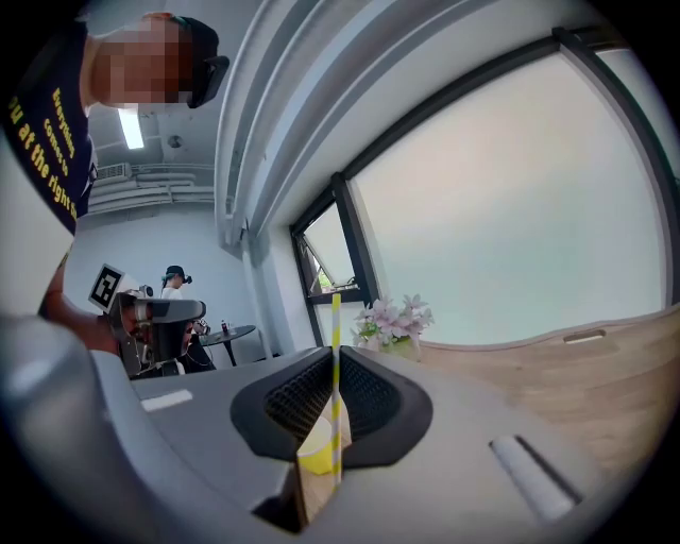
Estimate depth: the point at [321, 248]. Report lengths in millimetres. About 1747 mm from the camera.
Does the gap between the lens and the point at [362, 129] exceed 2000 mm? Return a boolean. false
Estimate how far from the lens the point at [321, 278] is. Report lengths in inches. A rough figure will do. It's 74 in away.
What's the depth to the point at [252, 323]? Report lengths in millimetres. 2263 mm, roughly.
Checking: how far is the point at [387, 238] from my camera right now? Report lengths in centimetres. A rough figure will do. 96 cm from the camera.
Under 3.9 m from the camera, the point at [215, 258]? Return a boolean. true
